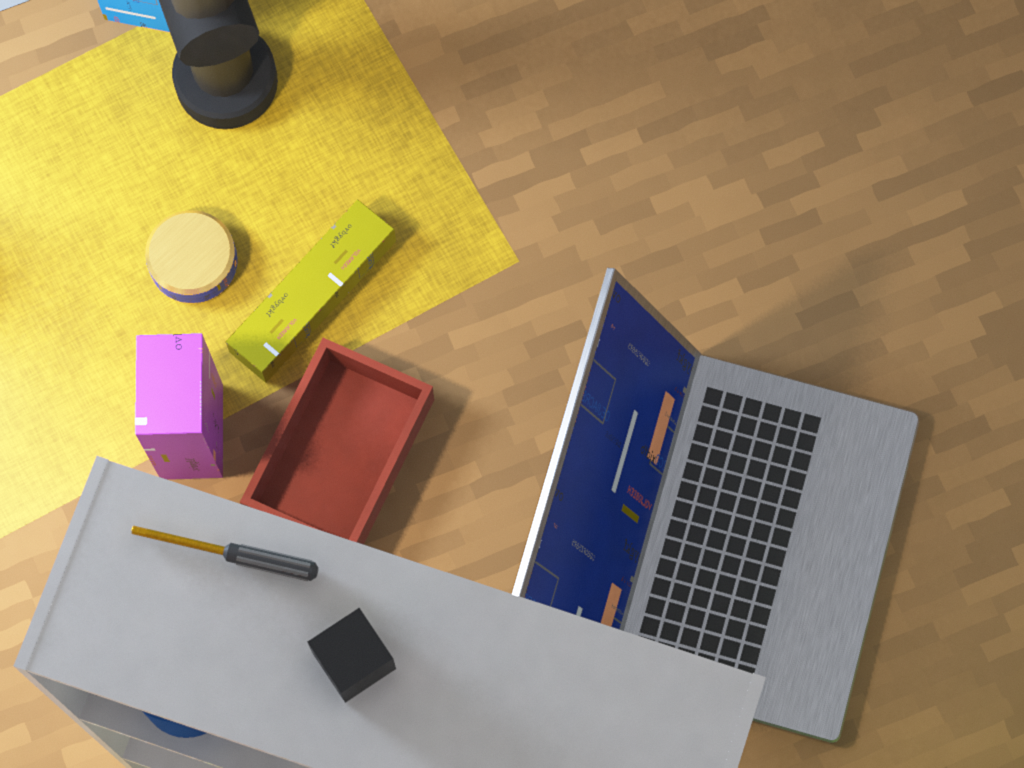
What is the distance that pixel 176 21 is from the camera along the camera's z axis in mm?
2303

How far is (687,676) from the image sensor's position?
1.687 m

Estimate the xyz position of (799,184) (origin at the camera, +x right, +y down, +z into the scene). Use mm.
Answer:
(279, -194, 2473)

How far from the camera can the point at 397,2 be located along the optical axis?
2.528 m

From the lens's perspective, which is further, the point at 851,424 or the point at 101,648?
the point at 851,424

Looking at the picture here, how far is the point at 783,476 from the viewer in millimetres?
2378

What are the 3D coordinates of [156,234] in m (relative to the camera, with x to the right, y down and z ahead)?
(-0.338, -0.142, 2.423)

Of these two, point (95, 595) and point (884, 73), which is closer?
point (95, 595)

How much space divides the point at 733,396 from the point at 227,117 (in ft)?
1.826

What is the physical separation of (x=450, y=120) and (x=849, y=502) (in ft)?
1.768

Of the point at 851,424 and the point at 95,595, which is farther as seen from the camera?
the point at 851,424

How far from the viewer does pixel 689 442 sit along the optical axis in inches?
94.04

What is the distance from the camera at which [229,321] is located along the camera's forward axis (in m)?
2.436

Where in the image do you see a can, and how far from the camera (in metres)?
(191, 256), 2.417 metres

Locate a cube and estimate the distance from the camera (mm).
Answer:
(352,655), 1651 mm

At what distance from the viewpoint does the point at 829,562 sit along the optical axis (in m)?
2.356

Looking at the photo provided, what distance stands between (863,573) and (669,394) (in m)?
0.244

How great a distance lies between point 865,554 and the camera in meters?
2.358

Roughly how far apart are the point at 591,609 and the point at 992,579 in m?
0.384
